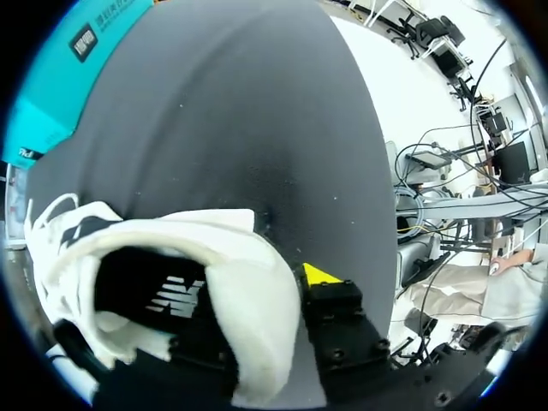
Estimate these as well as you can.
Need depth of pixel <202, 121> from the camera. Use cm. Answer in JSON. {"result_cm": 14.3}
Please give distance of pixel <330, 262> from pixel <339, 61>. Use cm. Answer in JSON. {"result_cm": 25.7}
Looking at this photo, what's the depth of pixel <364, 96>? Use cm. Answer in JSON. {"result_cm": 18.4}
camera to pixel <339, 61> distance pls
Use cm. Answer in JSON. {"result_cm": 18.4}
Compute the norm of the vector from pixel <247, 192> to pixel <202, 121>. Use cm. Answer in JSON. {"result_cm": 8.0}
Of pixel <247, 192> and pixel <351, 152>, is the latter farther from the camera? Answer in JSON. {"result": true}
